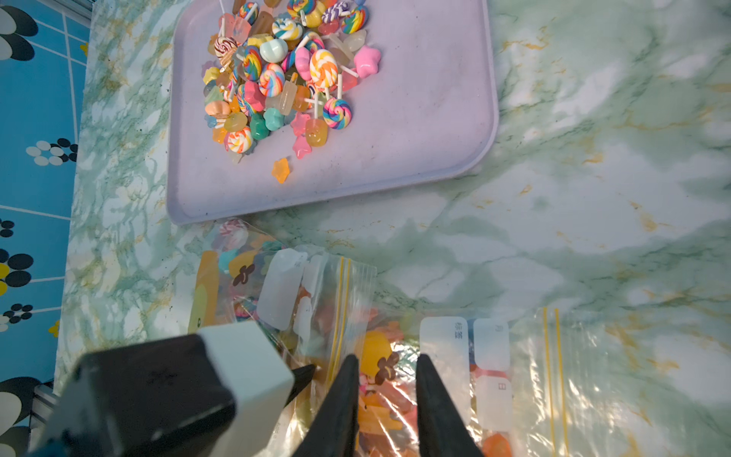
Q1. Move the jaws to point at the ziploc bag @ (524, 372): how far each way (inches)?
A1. In the plane perpendicular to the gripper's axis, the tool must move to align with the ziploc bag @ (524, 372) by 3.2 inches right and 1.8 inches down.

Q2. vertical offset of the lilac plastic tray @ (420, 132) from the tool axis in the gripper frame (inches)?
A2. Relative to where the jaws point in the wrist view, the lilac plastic tray is 2.3 inches up.

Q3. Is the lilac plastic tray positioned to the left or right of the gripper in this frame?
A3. With respect to the fingers, the lilac plastic tray is located on the right.

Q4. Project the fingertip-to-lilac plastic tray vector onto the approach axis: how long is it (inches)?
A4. Moving straight along its axis, the tool tip reaches the level of the lilac plastic tray after 5.6 inches.

